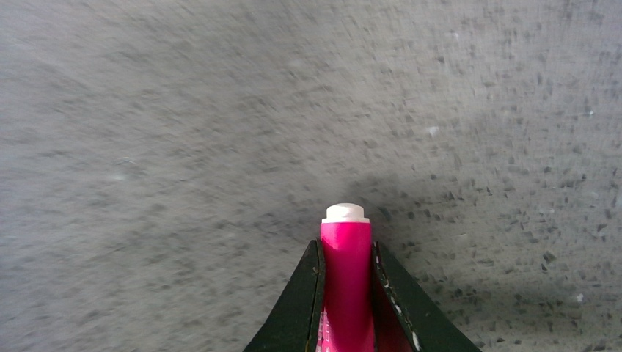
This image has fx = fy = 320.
From the camera, how far is the pink pen seen at <345, 271>? Round it. Spell it out.
Nine centimetres.
From the camera, how far is point <483, 197>? Round it. Spell it out.
Eleven centimetres.
From the camera, how far is point <174, 175>? Round it. Spell it out.
Thirteen centimetres.
From the camera, how far is point <493, 31>? Round it. Spell it out.
Twelve centimetres.
From the camera, how far is point <433, 166>? Round it. Spell it out.
Eleven centimetres.
From the camera, how far is point <543, 67>? Round it. Spell it out.
Twelve centimetres.
How far off is point <447, 216> from whoever took this picture? Round it. Spell it out.
Eleven centimetres.
Please give distance of point <174, 175> from the pink pen seen at <345, 271>. Round it. Spell it out.
Eight centimetres.
